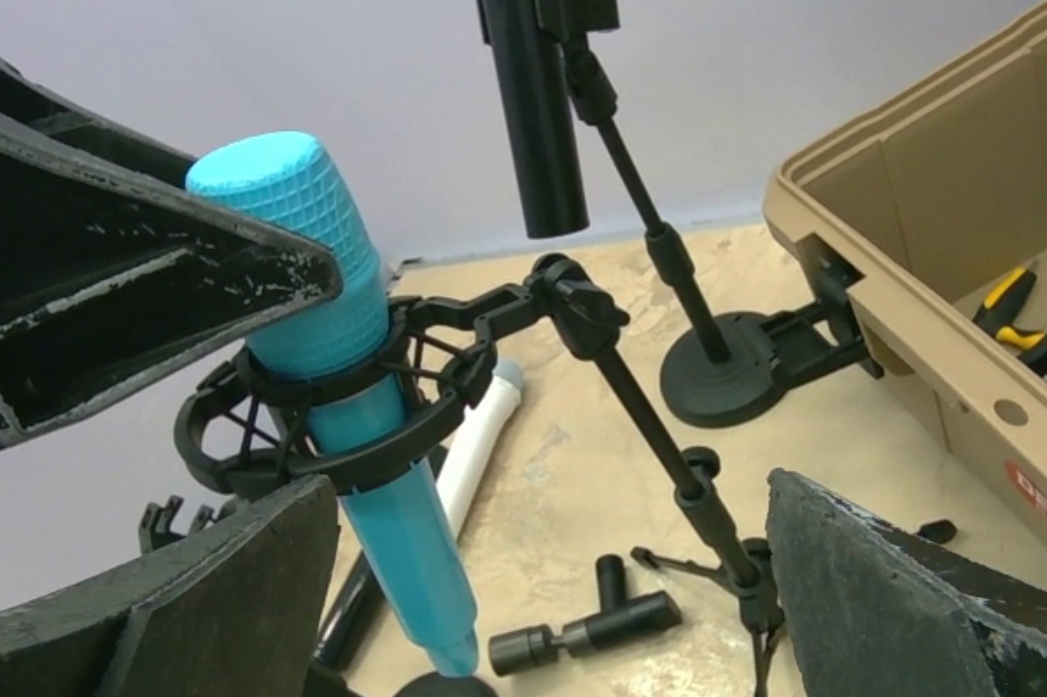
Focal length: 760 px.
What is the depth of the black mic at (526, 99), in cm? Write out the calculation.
Actual size ≈ 3.4 cm
Edge pixels: (502, 105), (565, 91)
Apparent size = √((565 − 502)² + (105 − 91)²) = 65 px
Distance from the camera = focal length × actual size ÷ apparent size = 760 × 3.4 ÷ 65 = 39.8 cm
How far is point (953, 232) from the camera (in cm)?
48.9
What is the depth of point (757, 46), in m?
0.603
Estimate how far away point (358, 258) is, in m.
0.211
